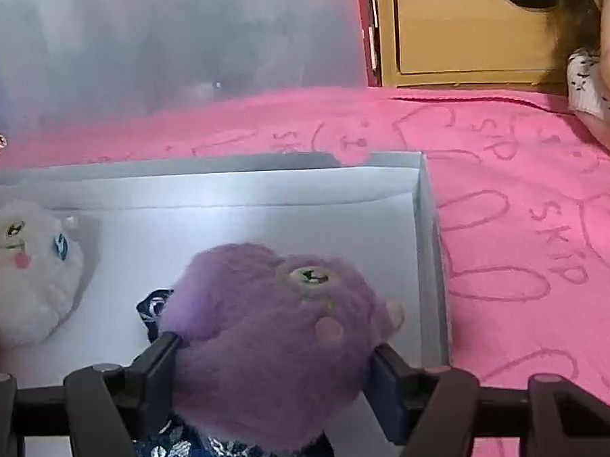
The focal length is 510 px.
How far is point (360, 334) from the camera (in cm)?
12.6
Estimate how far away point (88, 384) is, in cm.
8.8
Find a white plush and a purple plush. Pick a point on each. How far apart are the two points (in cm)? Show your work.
White plush: at (30, 283), depth: about 22.8 cm
Purple plush: at (278, 335), depth: about 12.2 cm
Gap in the image plane: about 12.0 cm
Depth gap = 22.8 - 12.2 = 10.6 cm
Straight-line distance = sqrt(gap in the image plane^2 + depth gap^2) = sqrt(12.0^2 + 10.6^2) = 16.0 cm
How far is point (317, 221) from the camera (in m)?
0.26
